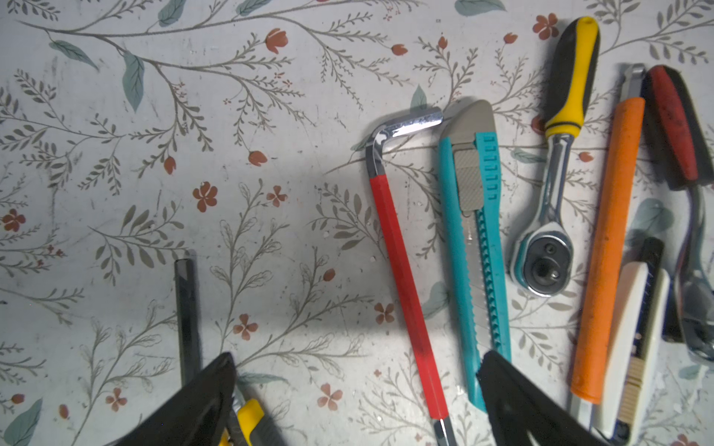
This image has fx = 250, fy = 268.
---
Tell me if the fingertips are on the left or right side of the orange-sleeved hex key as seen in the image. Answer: left
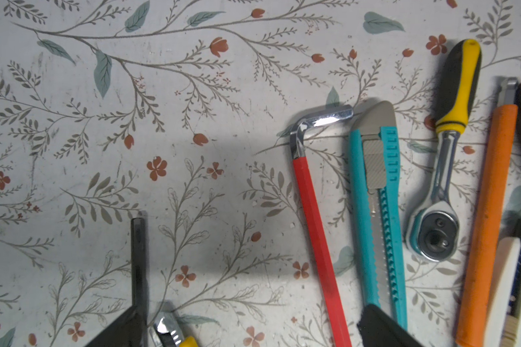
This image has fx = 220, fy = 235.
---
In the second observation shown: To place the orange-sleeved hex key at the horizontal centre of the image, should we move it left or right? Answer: left
